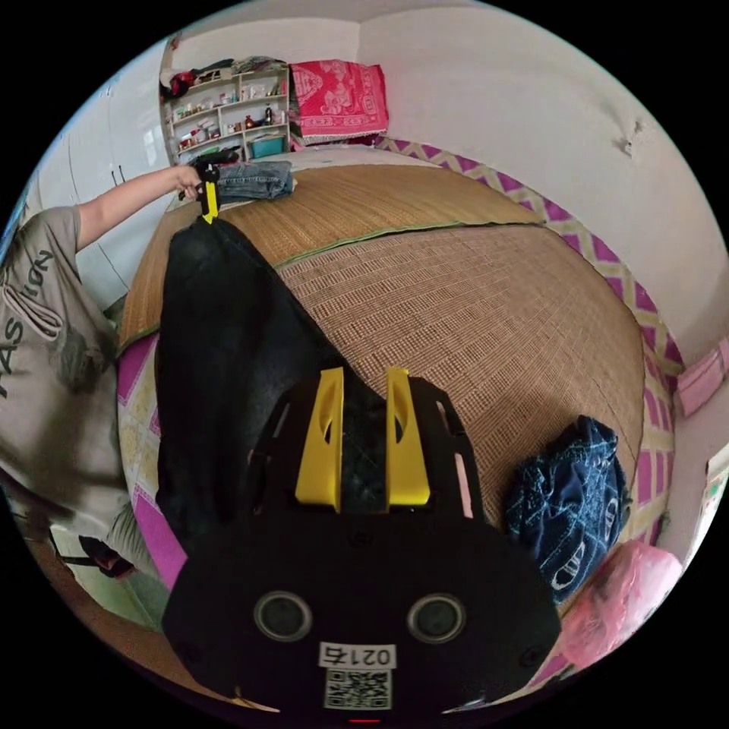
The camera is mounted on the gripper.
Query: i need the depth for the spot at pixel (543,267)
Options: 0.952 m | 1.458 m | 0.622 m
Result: 0.622 m
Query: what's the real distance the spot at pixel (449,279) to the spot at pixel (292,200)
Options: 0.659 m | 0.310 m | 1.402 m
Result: 0.659 m
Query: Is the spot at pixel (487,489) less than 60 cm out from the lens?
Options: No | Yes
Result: Yes
